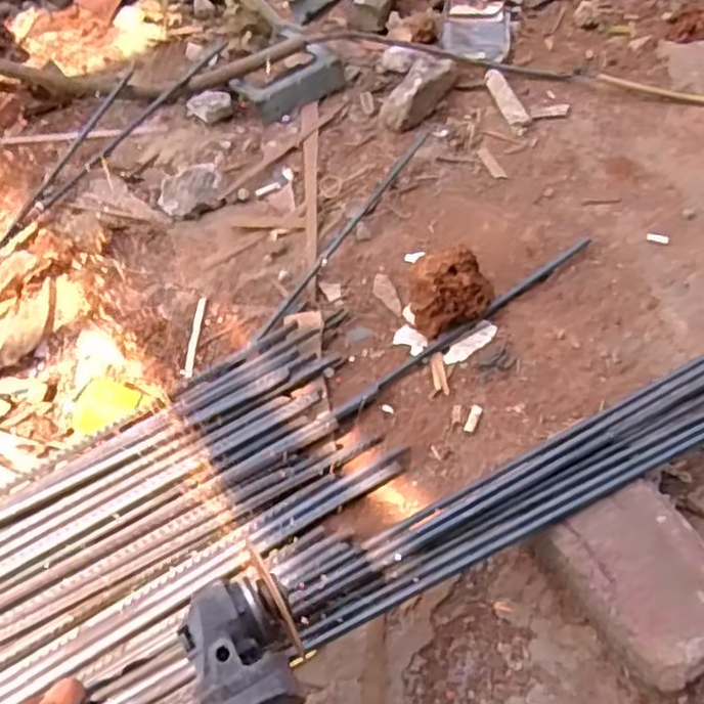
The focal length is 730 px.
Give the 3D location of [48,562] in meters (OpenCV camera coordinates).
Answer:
(-0.241, 0.167, 0.578)

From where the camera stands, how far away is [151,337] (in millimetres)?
708

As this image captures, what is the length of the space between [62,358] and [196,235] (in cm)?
19.0

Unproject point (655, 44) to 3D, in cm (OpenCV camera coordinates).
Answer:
(39.4, -40.0, 94.7)

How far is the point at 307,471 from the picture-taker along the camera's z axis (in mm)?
632

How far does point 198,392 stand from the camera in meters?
0.650

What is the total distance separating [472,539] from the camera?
55.0 cm

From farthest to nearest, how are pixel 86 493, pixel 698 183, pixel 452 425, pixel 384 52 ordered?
pixel 384 52
pixel 698 183
pixel 452 425
pixel 86 493

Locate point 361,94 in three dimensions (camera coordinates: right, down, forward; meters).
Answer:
(0.012, -0.317, 0.897)

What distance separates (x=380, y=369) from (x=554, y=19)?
585mm

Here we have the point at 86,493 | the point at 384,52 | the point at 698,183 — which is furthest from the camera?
the point at 384,52

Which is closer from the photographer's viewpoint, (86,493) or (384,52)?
(86,493)

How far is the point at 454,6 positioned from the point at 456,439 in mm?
607

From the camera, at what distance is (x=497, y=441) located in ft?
2.177

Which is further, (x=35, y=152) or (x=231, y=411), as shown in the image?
(x=35, y=152)

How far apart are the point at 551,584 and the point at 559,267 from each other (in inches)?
12.77

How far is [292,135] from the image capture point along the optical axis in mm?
861

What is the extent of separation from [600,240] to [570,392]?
194mm

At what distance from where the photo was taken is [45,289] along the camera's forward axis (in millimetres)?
736

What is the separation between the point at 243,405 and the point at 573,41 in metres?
0.666

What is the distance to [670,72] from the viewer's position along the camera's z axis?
3.020 feet

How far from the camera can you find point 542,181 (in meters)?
0.819

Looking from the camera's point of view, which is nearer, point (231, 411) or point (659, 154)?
point (231, 411)
